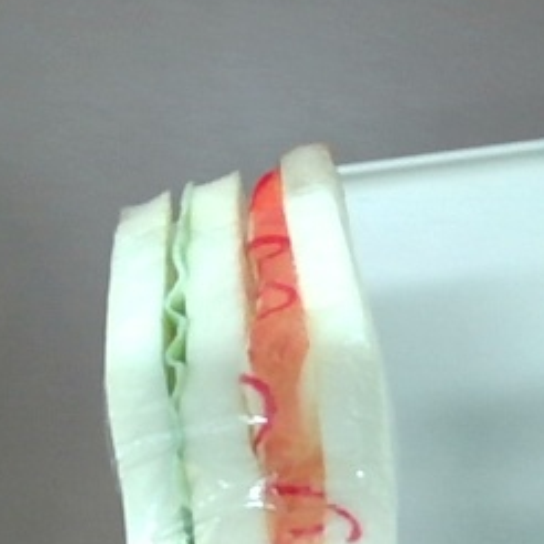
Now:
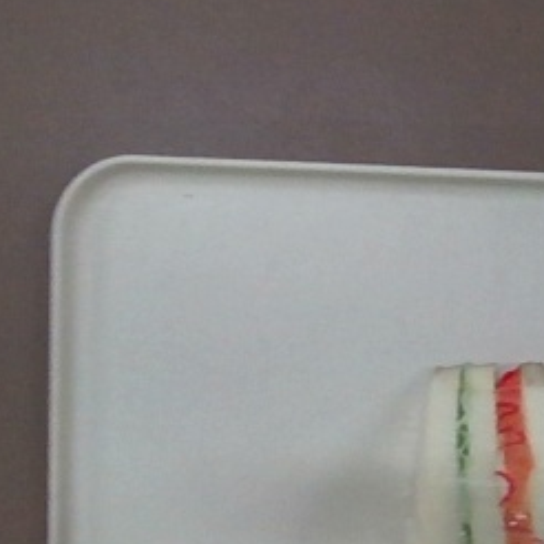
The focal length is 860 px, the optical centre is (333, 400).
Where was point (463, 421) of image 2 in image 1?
moved
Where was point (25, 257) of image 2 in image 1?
hidden
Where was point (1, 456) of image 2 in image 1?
hidden
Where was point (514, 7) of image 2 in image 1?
out of view
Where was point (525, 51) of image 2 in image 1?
out of view
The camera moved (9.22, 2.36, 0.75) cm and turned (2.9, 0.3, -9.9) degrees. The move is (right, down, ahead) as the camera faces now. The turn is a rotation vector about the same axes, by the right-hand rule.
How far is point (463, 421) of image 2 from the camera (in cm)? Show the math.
Same point in image 1: it moved, so can't triangulate
Depth by eye ~ 33.9 cm
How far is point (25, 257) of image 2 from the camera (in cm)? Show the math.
Same point in image 1: hidden, so can't triangulate
Depth by eye ~ 37.0 cm
